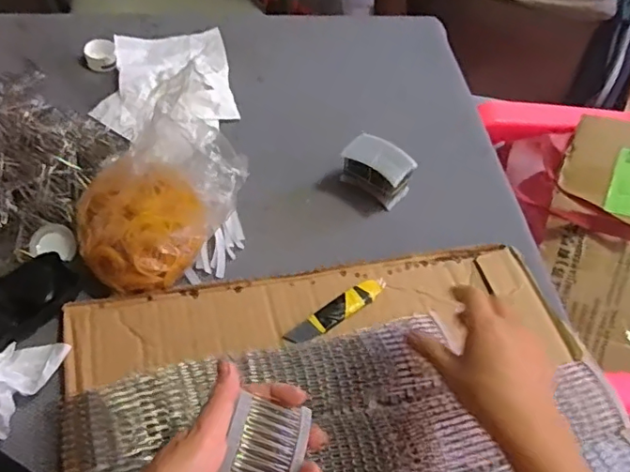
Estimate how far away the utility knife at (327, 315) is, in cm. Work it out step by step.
Edge pixels: (290, 343), (380, 281)
Actual span parallel to the image plane ~ 10.0 cm
Span in the image = sqrt((380 - 290)**2 + (343 - 281)**2) = 109 px
Focal length ~ 540 px
Distance from the camera = focal length * actual span / span in the image = 540 * 10.0 / 109 = 49.5 cm
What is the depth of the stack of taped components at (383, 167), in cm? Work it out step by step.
Edge pixels: (343, 149), (407, 192)
Actual span parallel to the image plane ~ 8.1 cm
Span in the image = sqrt((407 - 343)**2 + (192 - 149)**2) = 77 px
Distance from the camera = focal length * actual span / span in the image = 540 * 8.1 / 77 = 56.8 cm
